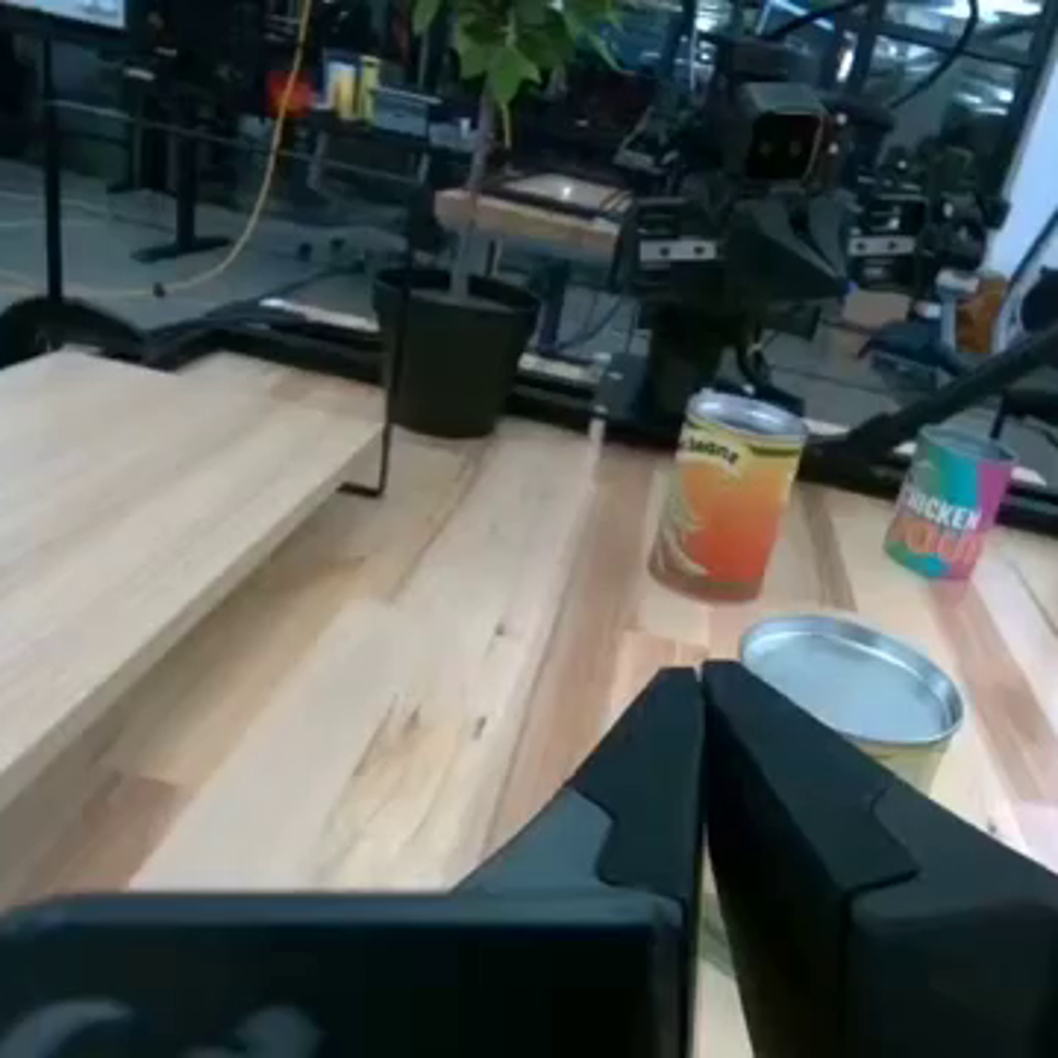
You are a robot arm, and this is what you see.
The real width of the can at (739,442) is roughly 2.4 inches.
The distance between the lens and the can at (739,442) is 19.3 inches.
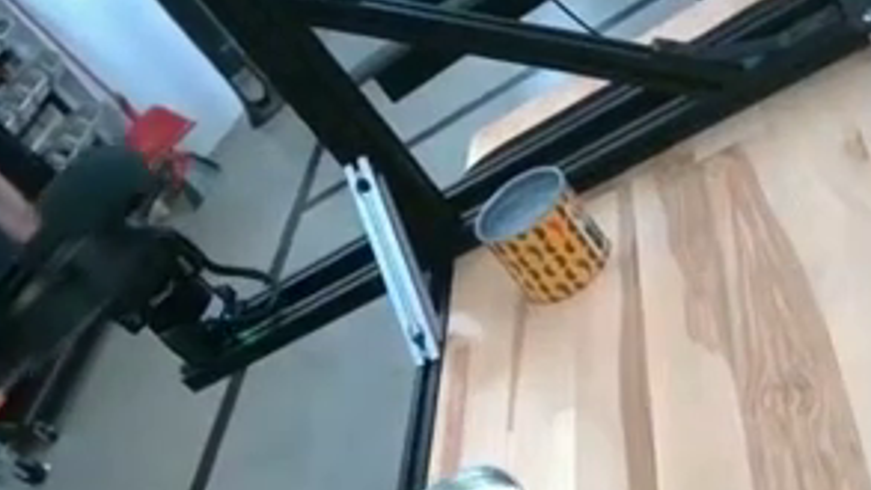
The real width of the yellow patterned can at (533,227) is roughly 2.2 inches.
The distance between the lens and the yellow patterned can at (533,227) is 22.5 inches.
